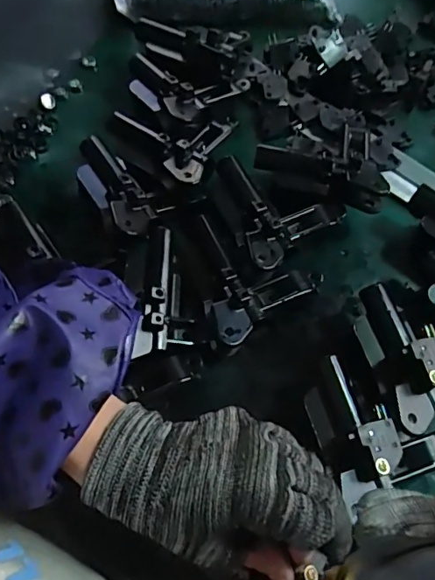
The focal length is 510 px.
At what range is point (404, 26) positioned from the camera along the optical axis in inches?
17.59

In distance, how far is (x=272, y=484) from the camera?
0.734 ft

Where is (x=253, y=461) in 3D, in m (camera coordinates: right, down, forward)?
(0.016, 0.077, 0.227)

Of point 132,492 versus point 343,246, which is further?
point 343,246

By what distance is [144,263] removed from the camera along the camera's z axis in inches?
13.48

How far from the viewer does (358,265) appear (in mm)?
369

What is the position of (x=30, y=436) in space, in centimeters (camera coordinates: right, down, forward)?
(-8.3, 6.6, 23.2)

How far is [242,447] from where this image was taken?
0.767 ft

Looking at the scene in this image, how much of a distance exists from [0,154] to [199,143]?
16.3cm

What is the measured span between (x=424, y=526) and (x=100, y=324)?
16.9 cm

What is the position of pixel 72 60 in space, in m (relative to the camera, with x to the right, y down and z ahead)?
(-0.128, -0.203, 0.463)

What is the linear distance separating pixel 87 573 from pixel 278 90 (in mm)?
372

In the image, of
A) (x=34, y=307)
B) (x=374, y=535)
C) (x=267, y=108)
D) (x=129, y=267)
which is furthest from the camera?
(x=267, y=108)

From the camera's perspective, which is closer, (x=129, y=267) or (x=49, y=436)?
(x=49, y=436)

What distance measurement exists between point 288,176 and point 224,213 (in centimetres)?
5.5

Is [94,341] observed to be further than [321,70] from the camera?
No

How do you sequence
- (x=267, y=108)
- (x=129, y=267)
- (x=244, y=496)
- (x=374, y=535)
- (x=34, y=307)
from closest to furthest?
1. (x=374, y=535)
2. (x=244, y=496)
3. (x=34, y=307)
4. (x=129, y=267)
5. (x=267, y=108)

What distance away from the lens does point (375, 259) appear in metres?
0.368

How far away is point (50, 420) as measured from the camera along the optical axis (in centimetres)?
23.1

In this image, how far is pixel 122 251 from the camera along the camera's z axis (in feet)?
1.140

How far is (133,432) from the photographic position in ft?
0.809

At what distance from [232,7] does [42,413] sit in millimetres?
391

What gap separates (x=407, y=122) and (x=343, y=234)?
0.128m
